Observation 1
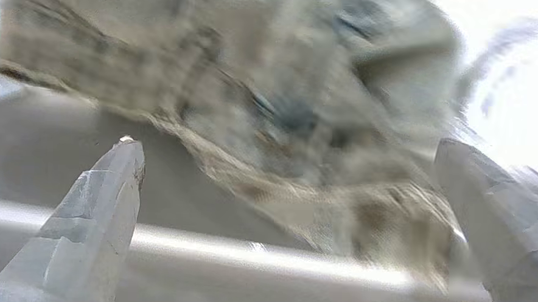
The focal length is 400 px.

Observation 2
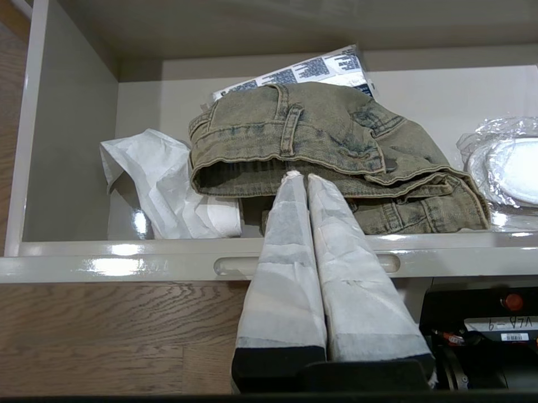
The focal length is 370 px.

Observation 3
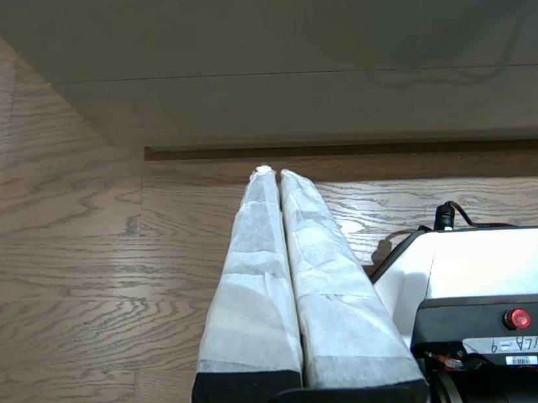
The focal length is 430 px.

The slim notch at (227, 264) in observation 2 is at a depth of 26cm.
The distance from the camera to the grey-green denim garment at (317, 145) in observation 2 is 32cm.
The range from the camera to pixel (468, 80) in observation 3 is 63cm.
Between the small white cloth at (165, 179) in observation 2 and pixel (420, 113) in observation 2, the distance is 34cm.
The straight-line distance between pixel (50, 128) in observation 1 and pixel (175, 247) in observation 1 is 11cm.
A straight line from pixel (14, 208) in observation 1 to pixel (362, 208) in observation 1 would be 19cm long.
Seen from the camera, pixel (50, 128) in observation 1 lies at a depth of 24cm.
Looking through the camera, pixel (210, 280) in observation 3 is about 84cm away.
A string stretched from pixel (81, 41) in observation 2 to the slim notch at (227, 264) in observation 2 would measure 34cm.
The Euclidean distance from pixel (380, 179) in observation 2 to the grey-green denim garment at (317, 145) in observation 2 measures 6cm.
